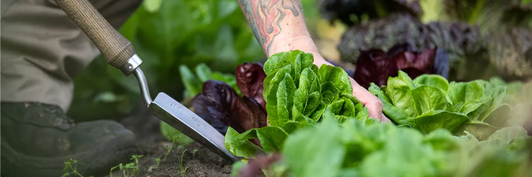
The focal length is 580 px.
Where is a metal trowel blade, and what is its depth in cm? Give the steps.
Position in the image: (189, 124)
Endpoints: (154, 100), (238, 159)
Apparent size = sqrt((238 - 154)^2 + (159 - 100)^2) = 103 px
True size: about 15.0 cm
Depth = focal length * true size / apparent size = 580 * 15.0 / 103 = 84.5 cm
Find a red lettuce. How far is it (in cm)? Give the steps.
Position in the image: (397, 62)
Endpoints: (355, 69), (447, 59)
Apparent size = sqrt((447 - 355)^2 + (69 - 59)^2) = 93 px
True size: about 18.0 cm
Depth = focal length * true size / apparent size = 580 * 18.0 / 93 = 112.3 cm
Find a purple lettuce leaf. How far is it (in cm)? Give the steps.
Position in the image: (251, 81)
Endpoints: (244, 63), (262, 107)
Apparent size = sqrt((262 - 244)^2 + (107 - 63)^2) = 48 px
True size: about 8.3 cm
Depth = focal length * true size / apparent size = 580 * 8.3 / 48 = 100.3 cm
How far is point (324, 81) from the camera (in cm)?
81.5
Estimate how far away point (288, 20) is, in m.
0.925
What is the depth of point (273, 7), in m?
0.941
